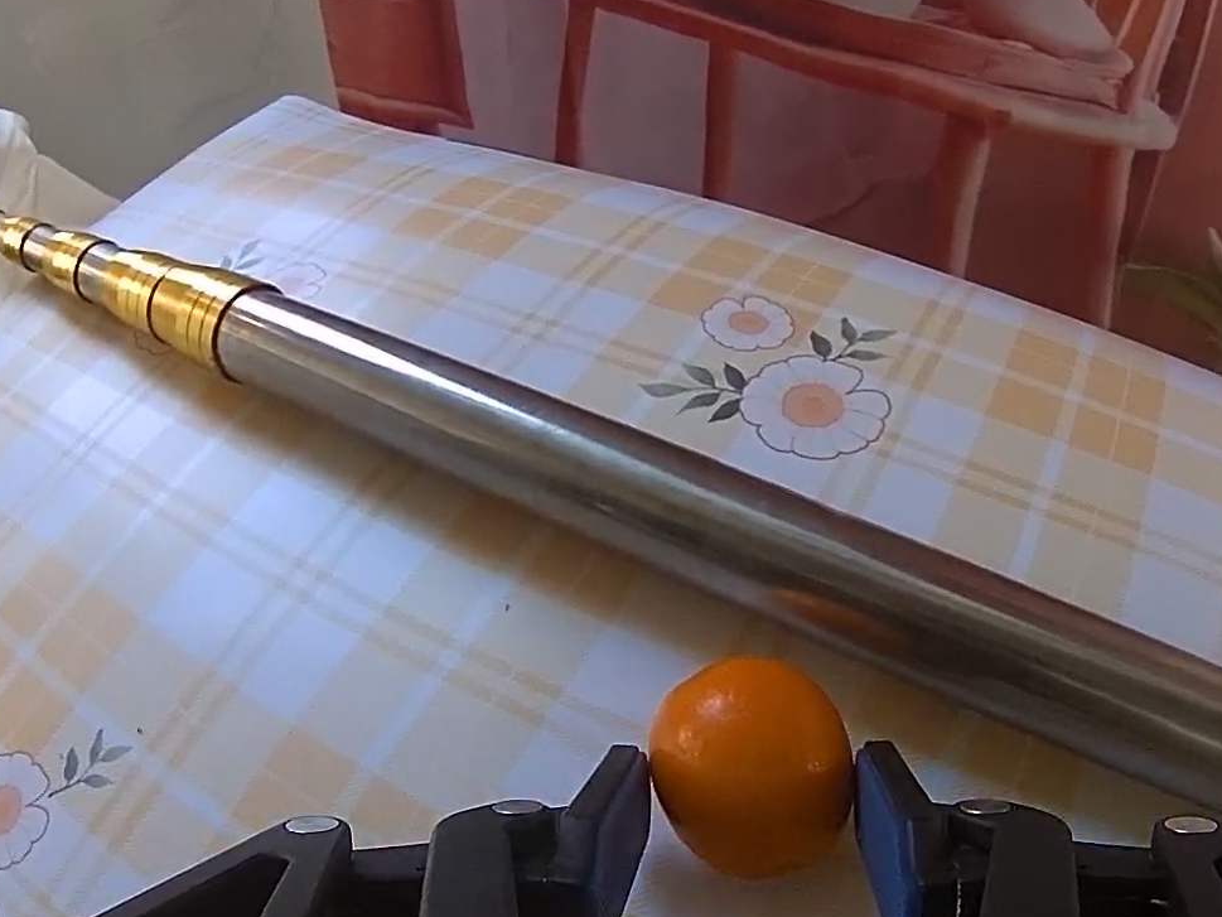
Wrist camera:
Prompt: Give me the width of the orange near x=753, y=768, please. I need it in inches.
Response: 1.1in.

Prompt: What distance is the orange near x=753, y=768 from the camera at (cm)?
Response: 13.2cm.

